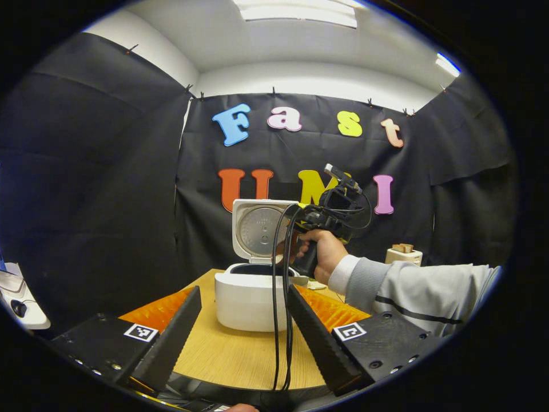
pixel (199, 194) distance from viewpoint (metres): 1.00
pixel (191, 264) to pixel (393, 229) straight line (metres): 1.30
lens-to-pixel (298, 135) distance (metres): 1.04
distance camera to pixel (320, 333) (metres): 0.08
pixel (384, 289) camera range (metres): 0.20
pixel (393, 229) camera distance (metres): 0.99
